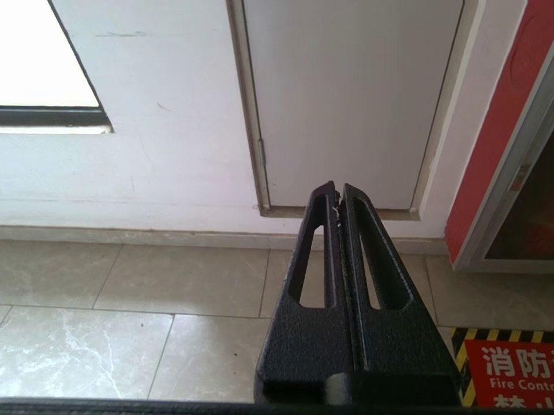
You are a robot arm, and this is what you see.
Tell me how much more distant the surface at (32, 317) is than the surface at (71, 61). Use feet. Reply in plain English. Around 0.9 feet, I think.
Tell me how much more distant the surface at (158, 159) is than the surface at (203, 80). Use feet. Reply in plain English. Around 0.7 feet, I think.
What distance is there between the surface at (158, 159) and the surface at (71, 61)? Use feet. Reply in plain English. 1.1 feet
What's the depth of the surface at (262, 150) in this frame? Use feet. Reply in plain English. Around 3.9 feet.
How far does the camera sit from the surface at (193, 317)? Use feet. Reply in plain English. I'd estimate 4.3 feet.
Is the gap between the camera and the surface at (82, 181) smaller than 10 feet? Yes
